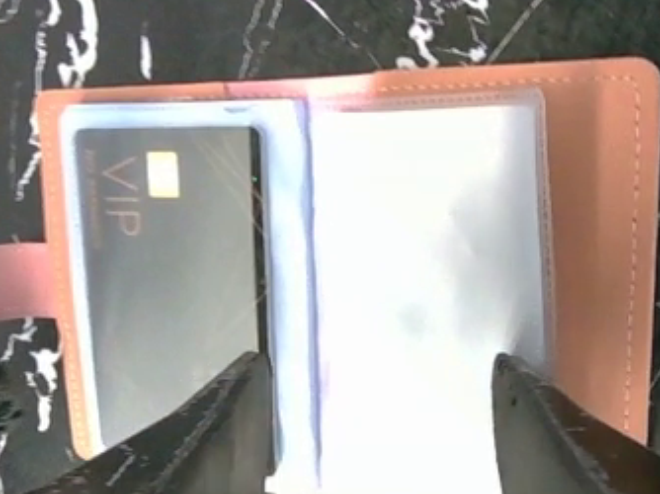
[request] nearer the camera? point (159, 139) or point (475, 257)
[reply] point (475, 257)
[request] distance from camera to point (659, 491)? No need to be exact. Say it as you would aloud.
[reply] eight centimetres
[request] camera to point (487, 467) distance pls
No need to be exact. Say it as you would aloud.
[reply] sixteen centimetres
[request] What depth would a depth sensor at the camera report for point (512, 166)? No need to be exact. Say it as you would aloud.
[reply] fifteen centimetres
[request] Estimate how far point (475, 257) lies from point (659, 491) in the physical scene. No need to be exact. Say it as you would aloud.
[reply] eight centimetres
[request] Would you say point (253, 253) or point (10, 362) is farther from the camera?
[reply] point (10, 362)
